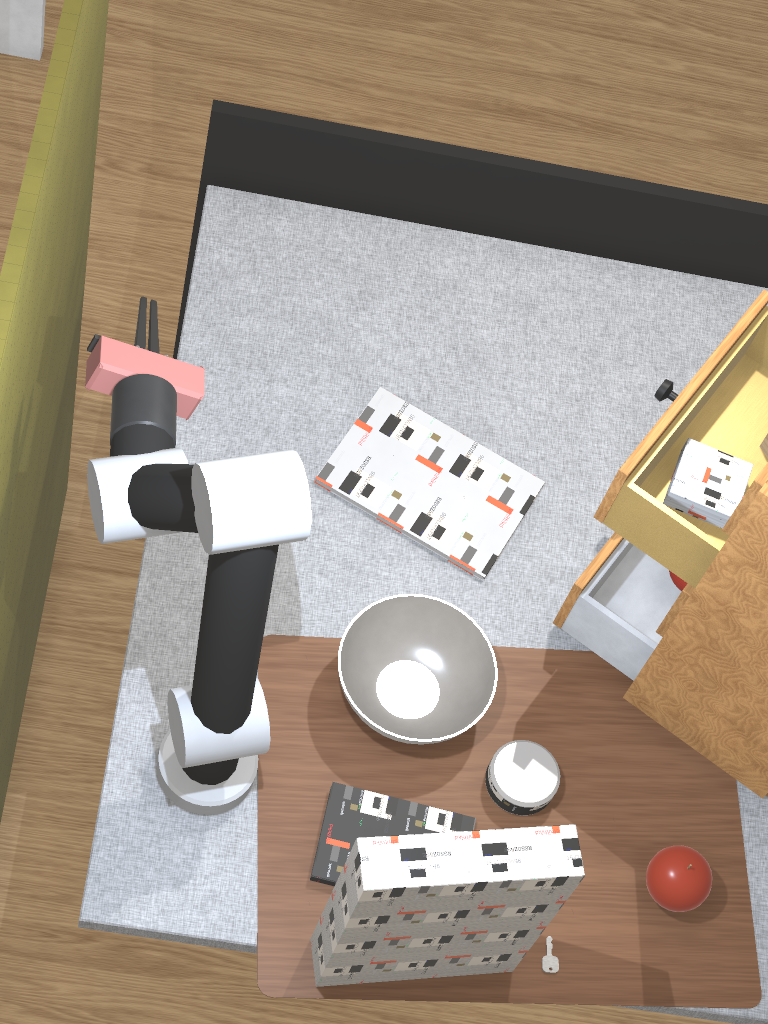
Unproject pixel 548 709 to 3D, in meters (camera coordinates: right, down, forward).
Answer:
(0.201, 0.241, 2.524)

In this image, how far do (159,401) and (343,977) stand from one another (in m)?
0.666

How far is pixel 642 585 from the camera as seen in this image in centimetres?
261.6

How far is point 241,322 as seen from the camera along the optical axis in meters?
2.727

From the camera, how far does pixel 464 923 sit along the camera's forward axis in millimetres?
2165

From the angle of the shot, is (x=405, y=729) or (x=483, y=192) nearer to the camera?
(x=405, y=729)

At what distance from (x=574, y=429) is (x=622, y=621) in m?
0.350

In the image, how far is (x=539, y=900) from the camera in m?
2.129

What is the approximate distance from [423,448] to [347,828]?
1.754ft

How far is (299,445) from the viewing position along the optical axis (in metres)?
2.650

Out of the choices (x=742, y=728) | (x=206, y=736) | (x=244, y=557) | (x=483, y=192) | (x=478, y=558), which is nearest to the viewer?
(x=244, y=557)

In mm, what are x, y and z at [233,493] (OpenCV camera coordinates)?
(-140, -17, 1921)

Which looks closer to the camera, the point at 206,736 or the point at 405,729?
the point at 206,736

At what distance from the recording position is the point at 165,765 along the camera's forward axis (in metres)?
2.366

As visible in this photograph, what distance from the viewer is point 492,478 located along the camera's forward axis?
8.735ft

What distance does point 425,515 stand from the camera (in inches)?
103.06

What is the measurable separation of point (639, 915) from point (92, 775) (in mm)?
1220

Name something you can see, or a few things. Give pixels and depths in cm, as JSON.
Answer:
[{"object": "key", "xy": [550, 959], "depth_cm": 236.5}, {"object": "box", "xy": [443, 903], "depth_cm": 209.6}]
